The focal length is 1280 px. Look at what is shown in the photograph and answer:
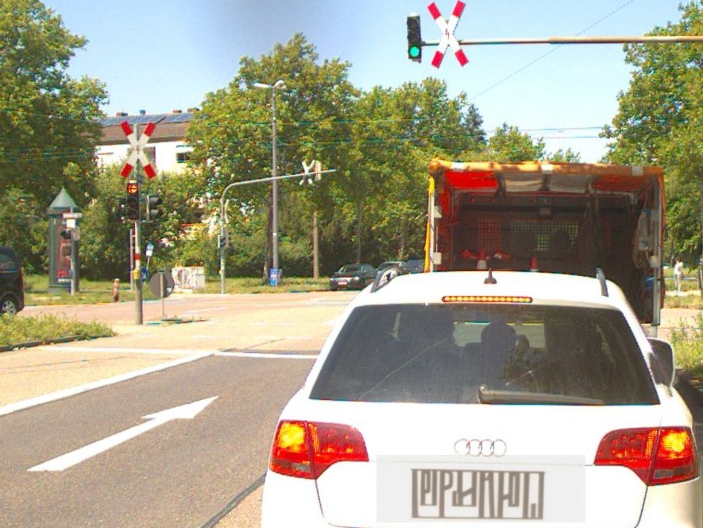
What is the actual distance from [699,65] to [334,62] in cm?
2225

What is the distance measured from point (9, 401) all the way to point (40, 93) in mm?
58498

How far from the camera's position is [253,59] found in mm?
80188

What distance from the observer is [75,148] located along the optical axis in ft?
240

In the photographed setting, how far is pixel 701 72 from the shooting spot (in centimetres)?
6054

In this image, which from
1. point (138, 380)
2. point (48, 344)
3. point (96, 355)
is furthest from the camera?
point (48, 344)

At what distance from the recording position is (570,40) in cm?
2460

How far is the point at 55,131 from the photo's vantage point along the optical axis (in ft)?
235

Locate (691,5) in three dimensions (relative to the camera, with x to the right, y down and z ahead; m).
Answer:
(18.39, -13.37, 67.97)

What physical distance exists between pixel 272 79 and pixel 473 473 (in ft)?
247

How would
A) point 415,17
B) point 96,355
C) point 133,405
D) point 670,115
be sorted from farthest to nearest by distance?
1. point 670,115
2. point 415,17
3. point 96,355
4. point 133,405

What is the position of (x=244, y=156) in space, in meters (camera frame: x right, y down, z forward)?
(-6.00, -5.82, 73.93)

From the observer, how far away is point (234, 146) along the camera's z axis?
74.2 meters

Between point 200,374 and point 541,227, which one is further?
point 200,374

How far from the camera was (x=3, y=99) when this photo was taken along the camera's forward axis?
68.7m

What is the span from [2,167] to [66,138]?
6573 mm

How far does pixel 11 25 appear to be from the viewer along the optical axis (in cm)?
7071

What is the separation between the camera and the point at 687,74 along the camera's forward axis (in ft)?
221

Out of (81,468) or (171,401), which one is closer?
(81,468)

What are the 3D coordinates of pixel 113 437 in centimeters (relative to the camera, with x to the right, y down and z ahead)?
(-198, 139, 1107)

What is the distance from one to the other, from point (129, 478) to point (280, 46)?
69419 mm

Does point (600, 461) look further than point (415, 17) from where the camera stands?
No

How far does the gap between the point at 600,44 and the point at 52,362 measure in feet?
38.1
